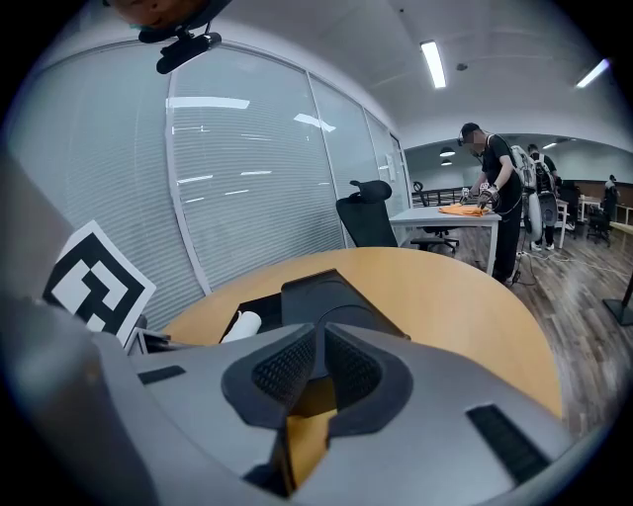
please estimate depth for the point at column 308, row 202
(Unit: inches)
38.1 inches.
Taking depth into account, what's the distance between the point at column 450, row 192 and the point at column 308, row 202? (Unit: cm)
421.5 centimetres.
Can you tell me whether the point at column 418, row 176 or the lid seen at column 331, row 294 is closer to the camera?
The lid seen at column 331, row 294.
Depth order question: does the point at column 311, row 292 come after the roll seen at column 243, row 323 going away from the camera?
Yes.
